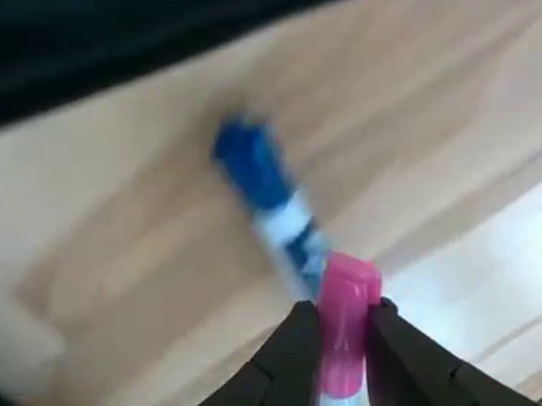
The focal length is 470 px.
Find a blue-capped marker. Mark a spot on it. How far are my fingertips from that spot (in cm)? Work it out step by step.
Where the fingertips would meet: at (345, 327), depth ≈ 11.0 cm
Blue-capped marker: at (246, 150), depth ≈ 12.8 cm
Ahead = object depth − fingertip depth = 12.8 − 11.0 = 1.8 cm
Right of the fingertips ≈ -2.5 cm
Down from the fingertips ≈ -4.5 cm
Distance = √(ahead² + right² + down²) = √(1.8² + (-2.5)² + (-4.5)²) = 5.5 cm
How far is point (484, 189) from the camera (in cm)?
17.2
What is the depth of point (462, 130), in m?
0.16
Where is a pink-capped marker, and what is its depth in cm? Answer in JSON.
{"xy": [351, 282], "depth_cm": 9.7}
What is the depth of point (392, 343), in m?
0.08
